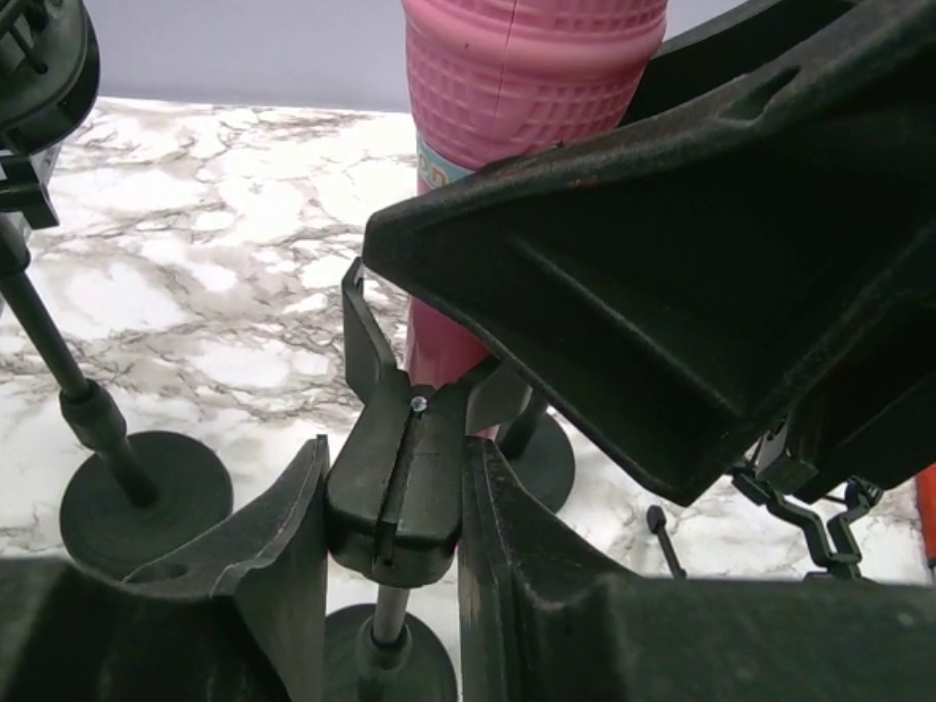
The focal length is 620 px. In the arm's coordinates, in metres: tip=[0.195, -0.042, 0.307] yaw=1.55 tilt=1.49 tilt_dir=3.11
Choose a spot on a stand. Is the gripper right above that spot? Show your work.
Stand: at (398, 488)
Where the gripper would land: (406, 455)
Gap right in the picture ≈ -0.004 m
Gap up in the picture ≈ -0.017 m
Picture right, in the arm's axes = (cos(yaw), sin(yaw)) = (cos(1.55), sin(1.55)) = (0.021, 1.000)
Picture up, in the arm's axes = (-sin(yaw), cos(yaw)) = (-1.000, 0.021)
Move = gap right × picture right + gap up × picture up = -0.004 × (0.021, 1.000) + (-0.017) × (-1.000, 0.021) = (0.017, -0.004) m
Goal = tip + move = (0.195, -0.042) + (0.017, -0.004) = (0.212, -0.046) m
Length of the move = √(0.017² + (-0.004)²) = 0.017 m
Lined up (within 0.02 m)? 0.017 < 0.02, so yes
